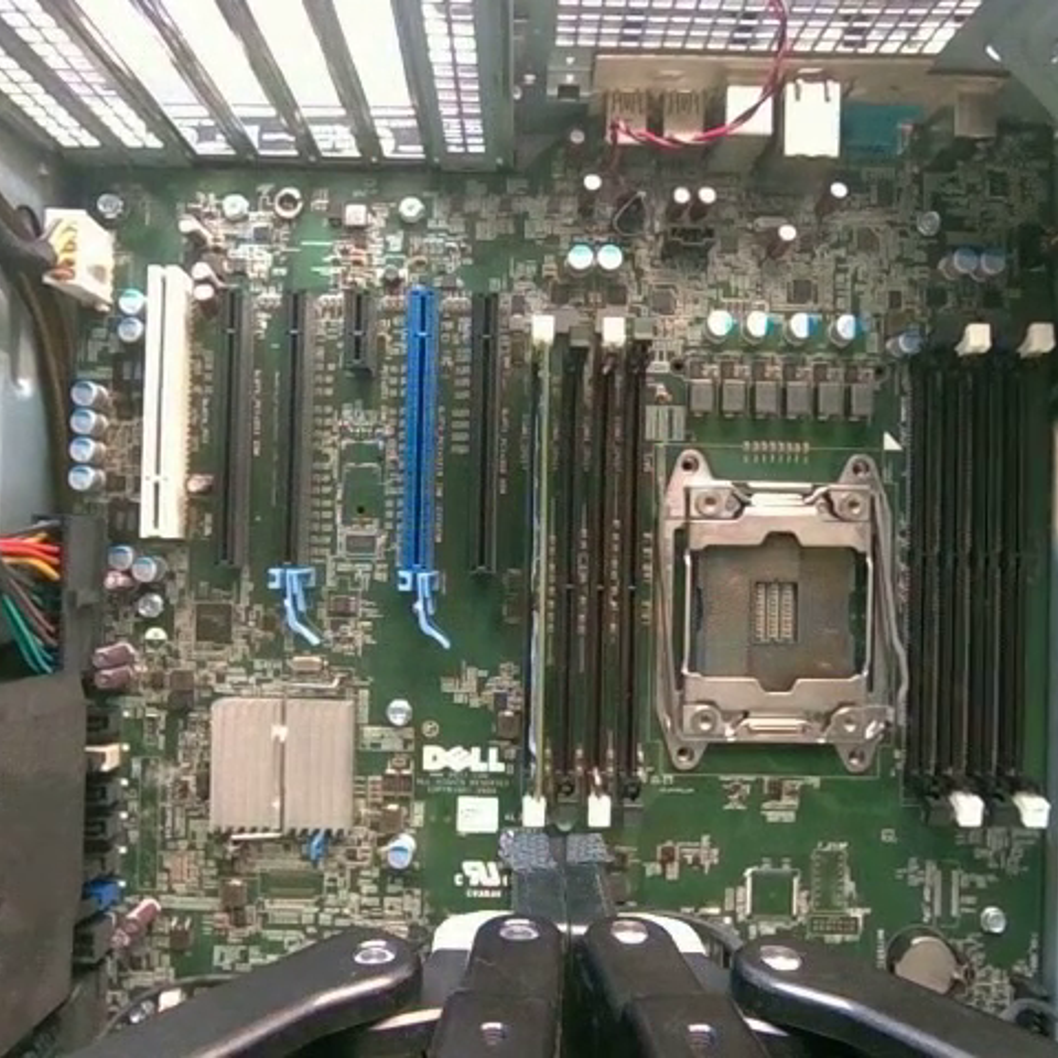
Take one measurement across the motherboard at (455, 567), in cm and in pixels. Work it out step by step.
True size ≈ 30.3 cm
Edges: (113, 567), (1043, 567)
Apparent size = 1043 - 113 = 930 px
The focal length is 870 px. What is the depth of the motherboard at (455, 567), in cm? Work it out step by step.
Depth = focal length * true size / apparent size = 870 * 30.3 / 930 = 28.3 cm
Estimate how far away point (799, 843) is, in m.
0.282
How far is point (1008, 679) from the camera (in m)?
0.278
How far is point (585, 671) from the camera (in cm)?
28.0
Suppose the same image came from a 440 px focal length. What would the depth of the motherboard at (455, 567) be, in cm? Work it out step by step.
Depth = focal length * true size / apparent size = 440 * 30.3 / 930 = 14.3 cm
